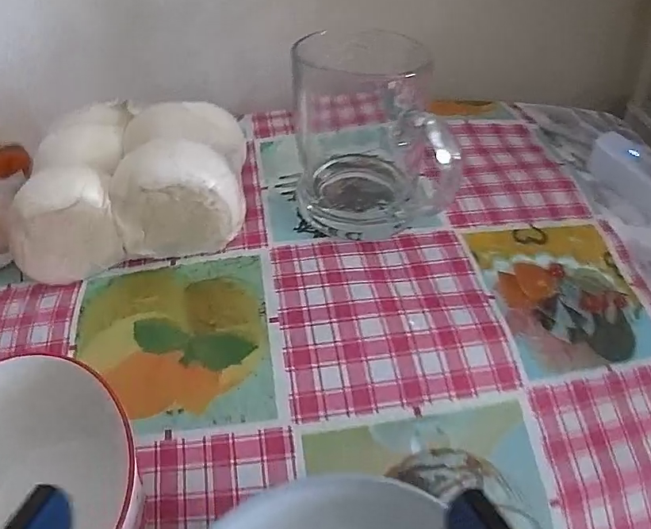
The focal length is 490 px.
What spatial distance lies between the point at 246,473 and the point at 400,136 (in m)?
0.188

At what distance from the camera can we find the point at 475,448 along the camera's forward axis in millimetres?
215

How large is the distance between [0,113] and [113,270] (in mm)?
263

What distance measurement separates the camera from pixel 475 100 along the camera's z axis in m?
0.449

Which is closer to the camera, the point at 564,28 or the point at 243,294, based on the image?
the point at 243,294

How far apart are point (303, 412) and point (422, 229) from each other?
0.154 meters

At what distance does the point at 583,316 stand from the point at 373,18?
31.9 centimetres

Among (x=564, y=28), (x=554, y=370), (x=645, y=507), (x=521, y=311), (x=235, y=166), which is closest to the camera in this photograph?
(x=645, y=507)

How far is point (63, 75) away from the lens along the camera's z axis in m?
0.389

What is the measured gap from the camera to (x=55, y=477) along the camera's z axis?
0.625 ft

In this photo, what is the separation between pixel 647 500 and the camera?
0.192 meters

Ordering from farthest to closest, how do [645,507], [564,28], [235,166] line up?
[564,28], [235,166], [645,507]

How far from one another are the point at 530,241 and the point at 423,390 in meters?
0.145

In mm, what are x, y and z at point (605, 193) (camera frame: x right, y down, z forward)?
(236, -69, 360)

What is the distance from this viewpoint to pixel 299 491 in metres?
0.152

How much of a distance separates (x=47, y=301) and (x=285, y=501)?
21.6cm

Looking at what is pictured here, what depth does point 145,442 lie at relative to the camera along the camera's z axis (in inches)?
8.48

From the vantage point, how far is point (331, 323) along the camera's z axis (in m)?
0.264

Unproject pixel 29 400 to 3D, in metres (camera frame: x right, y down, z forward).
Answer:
(-0.131, 0.057, 0.182)

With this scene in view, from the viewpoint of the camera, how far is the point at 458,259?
0.990ft

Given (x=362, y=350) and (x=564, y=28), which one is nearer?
(x=362, y=350)

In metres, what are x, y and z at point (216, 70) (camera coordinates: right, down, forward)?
(-0.096, -0.187, 0.430)

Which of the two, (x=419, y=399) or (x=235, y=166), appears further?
(x=235, y=166)
